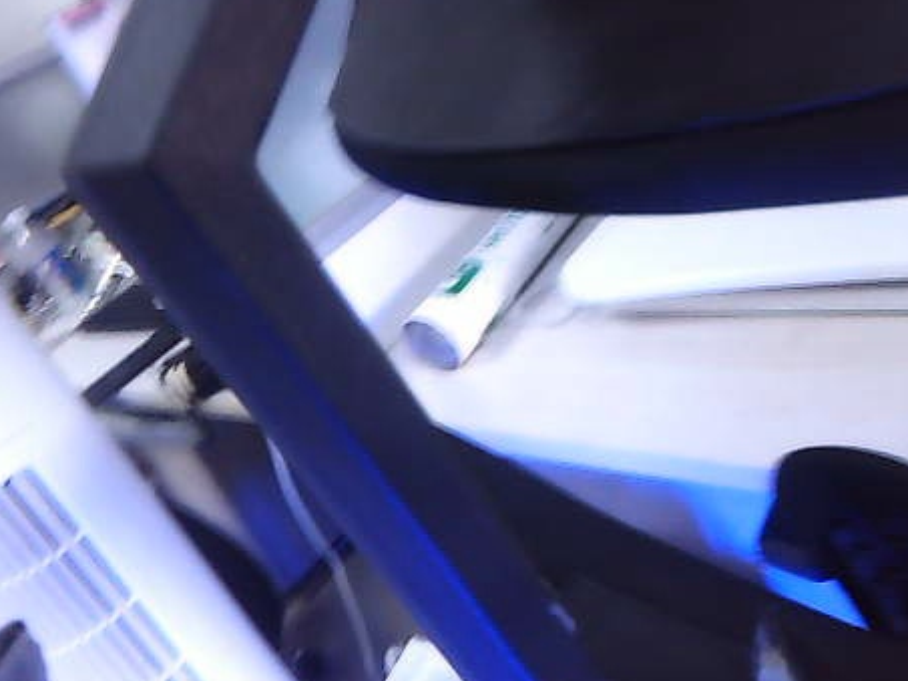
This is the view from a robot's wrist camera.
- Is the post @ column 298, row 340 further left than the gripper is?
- yep
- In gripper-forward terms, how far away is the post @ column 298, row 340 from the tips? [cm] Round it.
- 4 centimeters
